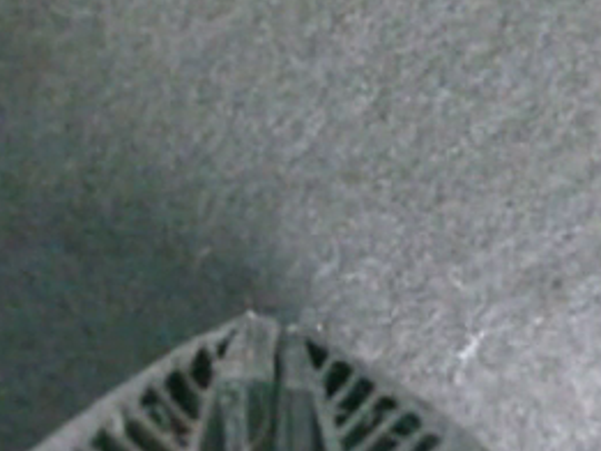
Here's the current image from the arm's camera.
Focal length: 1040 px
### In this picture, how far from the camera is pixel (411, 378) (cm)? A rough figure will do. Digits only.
14

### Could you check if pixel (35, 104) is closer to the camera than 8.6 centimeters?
Nope.

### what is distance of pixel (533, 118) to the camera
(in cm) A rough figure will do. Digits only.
14

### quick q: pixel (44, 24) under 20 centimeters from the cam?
Yep.

